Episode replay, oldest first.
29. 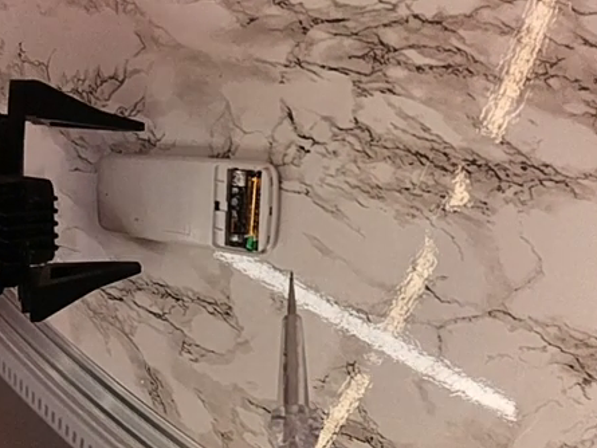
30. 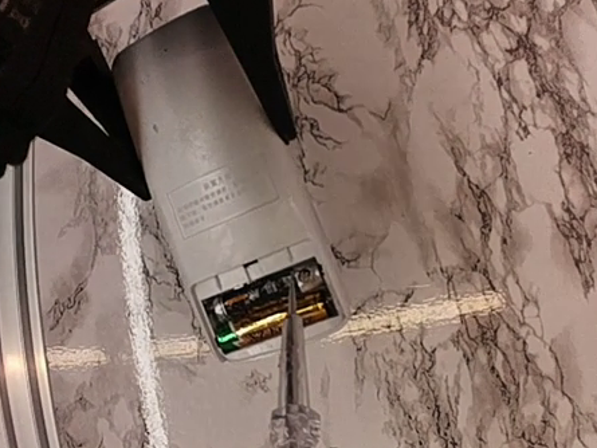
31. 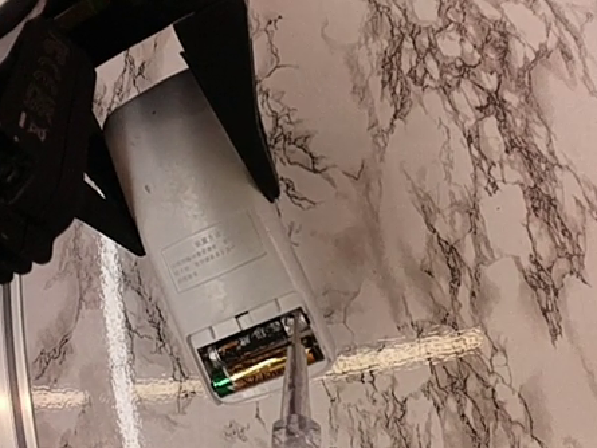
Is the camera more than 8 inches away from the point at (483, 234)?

yes

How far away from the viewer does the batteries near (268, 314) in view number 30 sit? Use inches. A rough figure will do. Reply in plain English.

Looking through the camera, the batteries near (268, 314) in view number 30 is about 6 inches away.

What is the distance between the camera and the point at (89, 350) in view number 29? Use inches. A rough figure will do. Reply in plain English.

The range from the camera to the point at (89, 350) in view number 29 is 14 inches.

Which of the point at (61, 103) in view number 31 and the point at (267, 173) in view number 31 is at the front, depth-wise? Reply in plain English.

The point at (61, 103) in view number 31 and the point at (267, 173) in view number 31 differ in depth, and the closer of them is the point at (61, 103) in view number 31.

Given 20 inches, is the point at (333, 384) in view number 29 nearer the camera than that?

yes

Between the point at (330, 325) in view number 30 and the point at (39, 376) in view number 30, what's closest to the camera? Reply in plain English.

From the camera's viewpoint, the closer of the point at (330, 325) in view number 30 and the point at (39, 376) in view number 30 is the point at (330, 325) in view number 30.

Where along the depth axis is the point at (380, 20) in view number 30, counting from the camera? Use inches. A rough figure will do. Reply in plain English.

The camera is separated from the point at (380, 20) in view number 30 by 13 inches.

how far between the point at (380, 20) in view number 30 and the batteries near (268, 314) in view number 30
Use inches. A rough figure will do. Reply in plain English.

A straight line from the point at (380, 20) in view number 30 to the batteries near (268, 314) in view number 30 would be 10 inches long.

